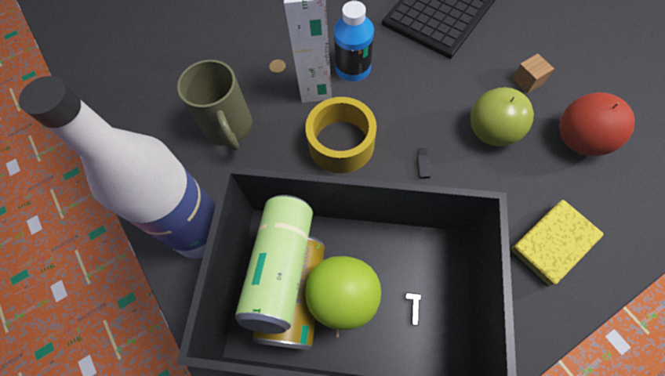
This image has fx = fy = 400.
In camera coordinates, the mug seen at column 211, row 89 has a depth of fifty-seven centimetres.
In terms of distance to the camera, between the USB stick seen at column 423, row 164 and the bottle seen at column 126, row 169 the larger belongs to the USB stick.
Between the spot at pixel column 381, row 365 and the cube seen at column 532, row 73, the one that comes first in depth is the spot at pixel column 381, row 365.
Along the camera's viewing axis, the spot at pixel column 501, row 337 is thirty-seven centimetres out.
